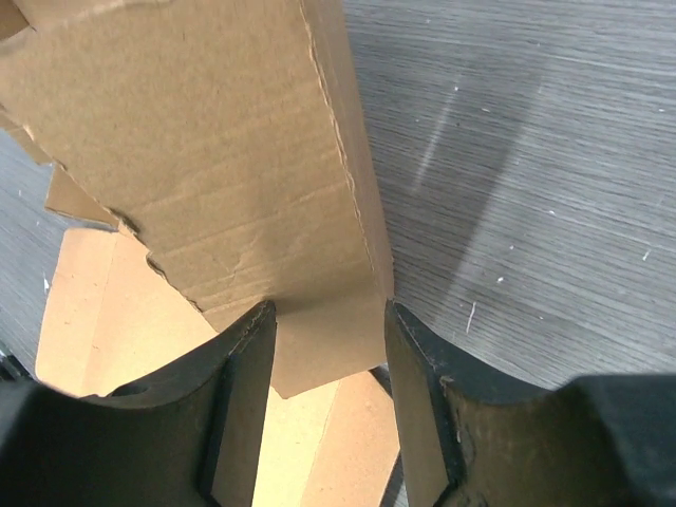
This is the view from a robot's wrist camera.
Tell me which of pixel (461, 241) and pixel (99, 421) sits nearer to the lens.
Pixel (99, 421)
How far does the camera sit from pixel (518, 236)?
8.3 inches
What distance separates pixel (99, 421) from pixel (518, 236)?
8.1 inches
Compute the norm of the vector from pixel (269, 237) to pixel (618, 57).
7.4 inches
What's nearer the camera in this picture, pixel (113, 45) or pixel (269, 237)?
Pixel (113, 45)
How far would I have to move to get from pixel (113, 45) to pixel (461, 241) in a straight line?
7.3 inches
Camera-wise, pixel (618, 57) or pixel (351, 278), which is closer?
Pixel (351, 278)
